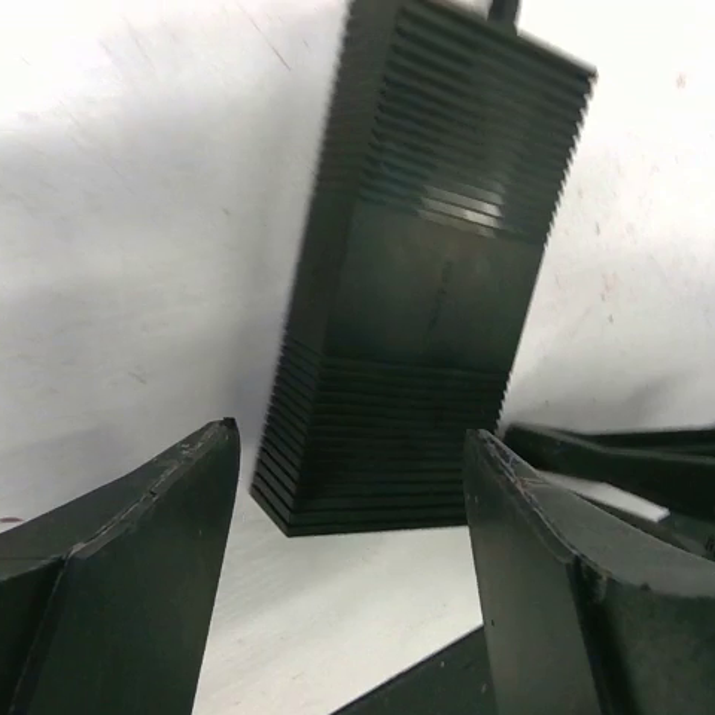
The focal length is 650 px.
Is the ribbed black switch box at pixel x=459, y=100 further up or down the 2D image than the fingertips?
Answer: up
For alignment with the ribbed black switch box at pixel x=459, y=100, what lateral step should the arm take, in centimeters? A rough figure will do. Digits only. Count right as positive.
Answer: 3
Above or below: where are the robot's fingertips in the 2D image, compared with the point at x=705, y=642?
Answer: above
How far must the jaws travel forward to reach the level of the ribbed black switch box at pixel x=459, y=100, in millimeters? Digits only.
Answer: 71
